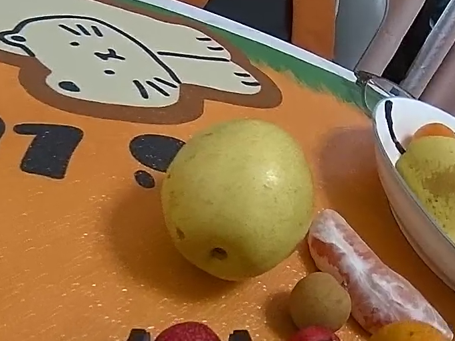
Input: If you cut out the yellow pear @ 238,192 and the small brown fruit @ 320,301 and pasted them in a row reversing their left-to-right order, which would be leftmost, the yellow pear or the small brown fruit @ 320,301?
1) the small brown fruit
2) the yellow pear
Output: 1
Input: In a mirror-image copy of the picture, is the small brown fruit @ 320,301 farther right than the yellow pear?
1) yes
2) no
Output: 2
